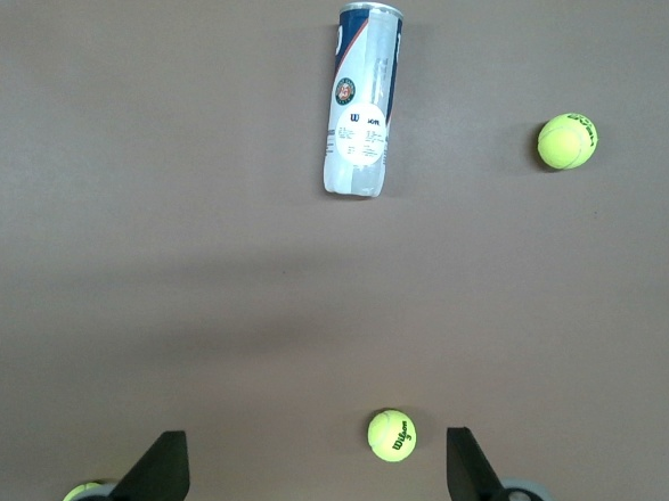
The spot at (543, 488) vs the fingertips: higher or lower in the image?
lower

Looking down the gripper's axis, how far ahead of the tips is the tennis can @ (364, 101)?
14.3 in

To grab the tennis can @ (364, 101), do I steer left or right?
right

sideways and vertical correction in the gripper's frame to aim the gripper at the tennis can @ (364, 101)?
1.3 in to the right, 8.5 in up

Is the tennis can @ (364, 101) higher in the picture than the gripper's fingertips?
yes

